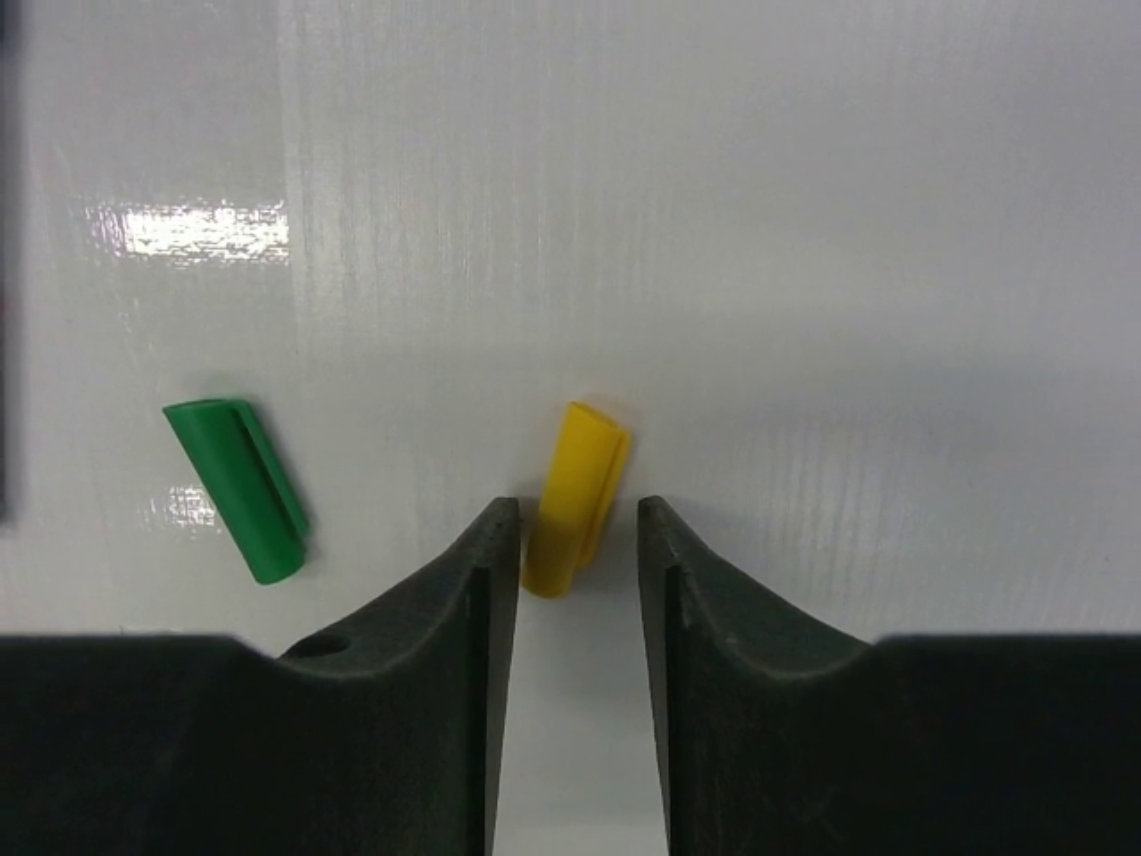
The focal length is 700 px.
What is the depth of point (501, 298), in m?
0.137
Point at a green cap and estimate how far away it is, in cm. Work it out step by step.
Position in the image: (220, 432)
Edge pixels: (202, 400), (295, 570)
Size in the image = √((295 - 202)² + (570 - 400)²) = 194 px
Actual size ≈ 4.0 cm
Distance from the camera = focal length · actual size / size in the image = 700 · 4.0 / 194 = 14.4 cm
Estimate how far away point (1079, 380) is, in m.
0.138
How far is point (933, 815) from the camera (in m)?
0.031
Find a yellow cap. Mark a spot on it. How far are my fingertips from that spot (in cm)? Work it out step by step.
Where the fingertips would meet: pixel (576, 511), depth ≈ 15.0 cm
Yellow cap: pixel (592, 446), depth ≈ 13.7 cm
Ahead = object depth - fingertip depth = 13.7 - 15.0 = -1.3 cm
Right of the fingertips ≈ 0.3 cm
Down from the fingertips ≈ -1.4 cm
Distance = √(ahead² + right² + down²) = √((-1.3)² + 0.3² + (-1.4)²) = 1.9 cm
